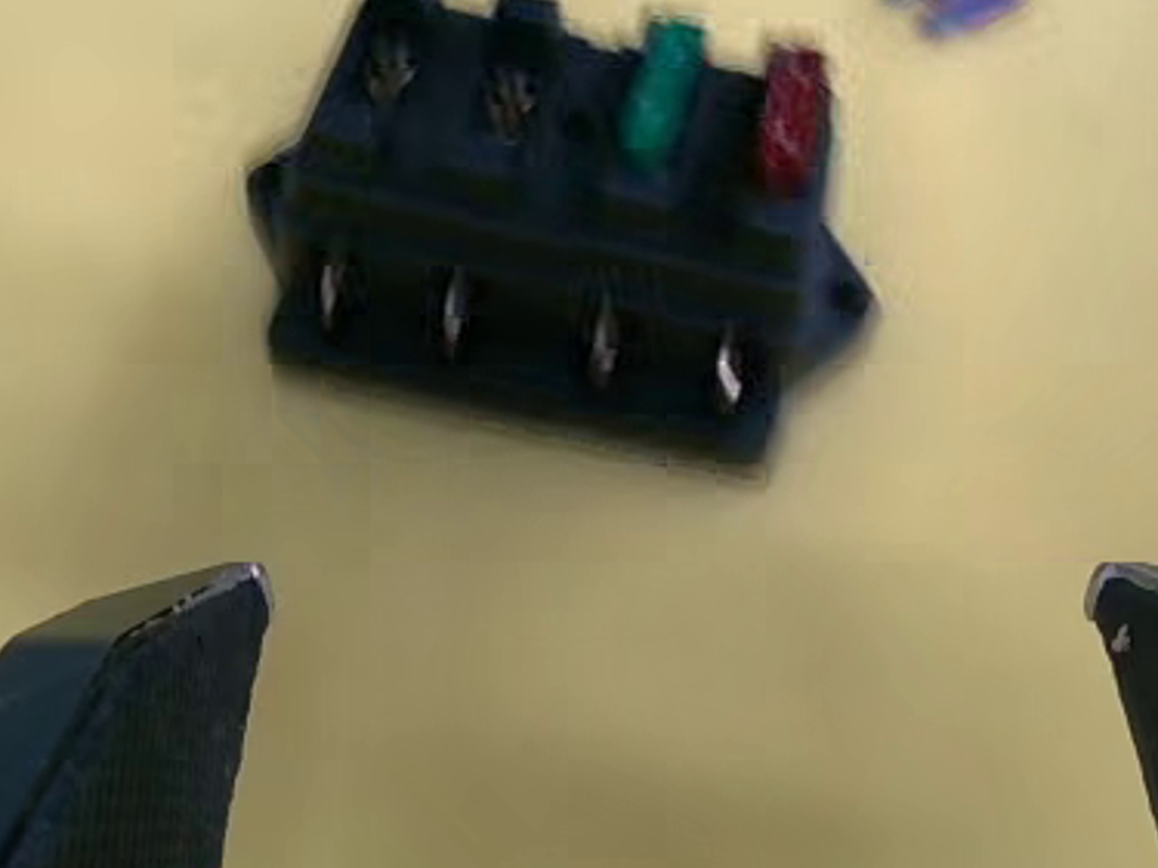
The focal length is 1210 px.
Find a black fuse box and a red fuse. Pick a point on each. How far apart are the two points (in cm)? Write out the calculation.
Black fuse box: at (461, 227), depth ≈ 13.5 cm
Red fuse: at (798, 72), depth ≈ 13.6 cm
Difference in the image plane ≈ 4.2 cm
Depth difference = 13.6 - 13.5 = 0.1 cm
Straight-line distance = sqrt(difference in the image plane^2 + depth difference^2) = sqrt(4.2^2 + 0.1^2) = 4.2 cm
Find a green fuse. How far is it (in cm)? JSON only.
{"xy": [674, 41], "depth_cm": 13.8}
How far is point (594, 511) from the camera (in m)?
0.15
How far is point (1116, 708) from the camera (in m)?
0.12
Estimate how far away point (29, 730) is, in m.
0.07
